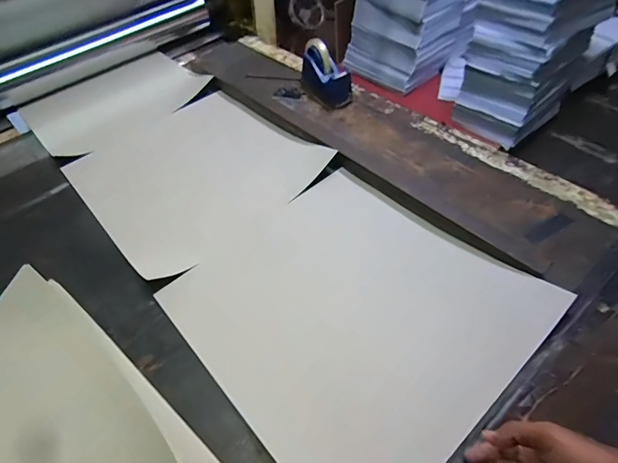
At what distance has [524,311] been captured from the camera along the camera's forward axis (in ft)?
2.04

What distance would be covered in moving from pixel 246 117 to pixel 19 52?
67.6 centimetres

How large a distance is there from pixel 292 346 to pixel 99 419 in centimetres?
43.2

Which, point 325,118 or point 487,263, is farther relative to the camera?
point 325,118

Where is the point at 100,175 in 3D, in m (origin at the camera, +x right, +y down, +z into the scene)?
(-0.465, -0.125, 0.815)

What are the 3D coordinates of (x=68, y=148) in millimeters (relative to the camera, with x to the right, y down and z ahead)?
(-586, -202, 885)

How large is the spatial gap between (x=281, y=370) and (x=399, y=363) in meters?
0.22

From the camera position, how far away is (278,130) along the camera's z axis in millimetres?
896

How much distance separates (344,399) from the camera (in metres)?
0.73

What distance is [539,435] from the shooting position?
14.78 inches

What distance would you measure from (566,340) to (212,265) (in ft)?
1.92

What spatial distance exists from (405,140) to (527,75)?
122.7 centimetres

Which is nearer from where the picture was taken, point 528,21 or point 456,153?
point 456,153

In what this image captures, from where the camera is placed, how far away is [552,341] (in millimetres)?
556

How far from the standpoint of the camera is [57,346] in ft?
1.28

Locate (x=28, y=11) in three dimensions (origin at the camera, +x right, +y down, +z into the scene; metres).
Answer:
(-0.745, -0.584, 0.956)

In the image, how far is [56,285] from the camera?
44.6cm

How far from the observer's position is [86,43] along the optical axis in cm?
109.2

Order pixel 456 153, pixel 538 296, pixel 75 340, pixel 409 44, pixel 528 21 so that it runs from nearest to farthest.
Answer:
pixel 75 340, pixel 538 296, pixel 456 153, pixel 528 21, pixel 409 44

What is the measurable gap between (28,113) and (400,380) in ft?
3.73

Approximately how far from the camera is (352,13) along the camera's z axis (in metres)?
2.32

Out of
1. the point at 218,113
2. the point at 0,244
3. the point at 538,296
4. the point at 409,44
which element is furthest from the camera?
the point at 409,44

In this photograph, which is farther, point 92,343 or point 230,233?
point 230,233
